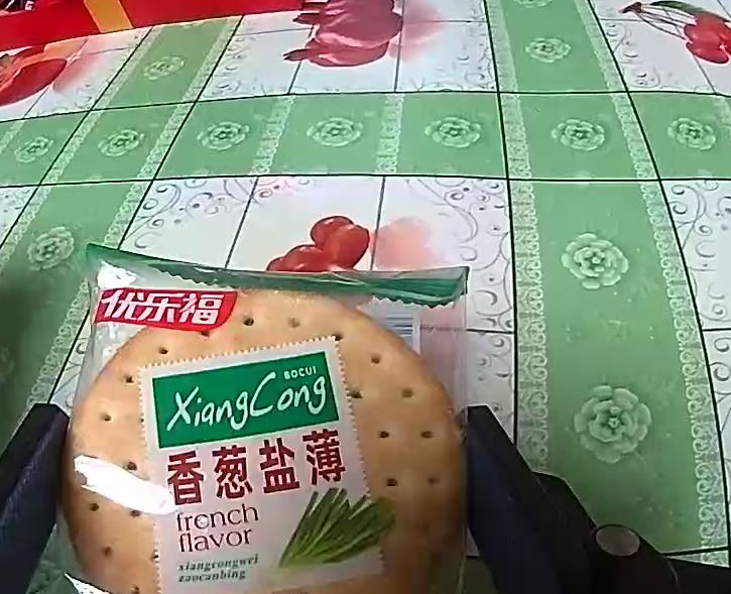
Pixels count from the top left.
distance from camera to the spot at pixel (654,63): 26.7 cm
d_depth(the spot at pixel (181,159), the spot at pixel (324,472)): 14.6 cm
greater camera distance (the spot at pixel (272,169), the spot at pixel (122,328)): the spot at pixel (272,169)
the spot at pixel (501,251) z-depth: 20.4 cm
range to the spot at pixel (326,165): 23.9 cm
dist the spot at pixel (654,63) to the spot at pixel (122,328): 27.3 cm
